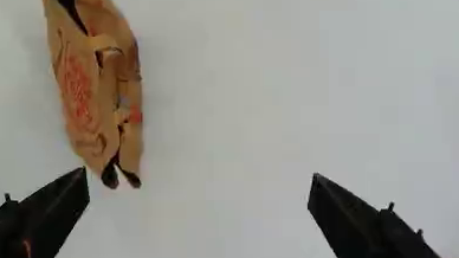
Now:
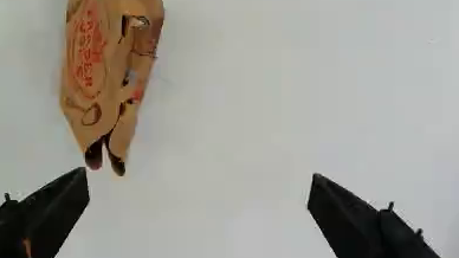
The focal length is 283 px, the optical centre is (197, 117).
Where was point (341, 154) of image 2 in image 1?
[344, 112]
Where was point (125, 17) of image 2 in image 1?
[98, 52]
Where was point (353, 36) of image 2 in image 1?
[314, 1]
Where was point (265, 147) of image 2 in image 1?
[270, 128]
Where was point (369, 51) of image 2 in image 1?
[335, 9]
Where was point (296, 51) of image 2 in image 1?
[266, 32]
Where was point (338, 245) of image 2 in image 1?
on the gripper
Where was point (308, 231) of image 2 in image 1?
hidden
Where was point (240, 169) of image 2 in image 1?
[254, 156]
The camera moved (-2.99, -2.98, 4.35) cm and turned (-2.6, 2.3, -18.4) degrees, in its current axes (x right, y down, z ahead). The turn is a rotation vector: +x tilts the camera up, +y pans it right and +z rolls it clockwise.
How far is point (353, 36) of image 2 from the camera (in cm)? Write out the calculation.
In image 1: (314, 1)
Lens distortion: small
Corrected for the turn = (314, 1) rotated by (2.6, -2.3, 18.4) degrees = (335, 30)
Disparity in x = 335 − 353 = -18 px
Pixels from centre = 335 − 197 = 138 px
Depth = (focal length × move right − pixels from centre × move ahead) ÷ disparity = (283 × (-2.99) − 138 × 4.35) ÷ (-18) = (-846.17 − 600.3) ÷ (-18) = -1446.47 ÷ (-18) = 80.4 cm
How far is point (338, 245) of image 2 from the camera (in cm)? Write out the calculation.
In image 1: it moves with the camera, so can't triangulate
Depth by eye ≈ 14.6 cm
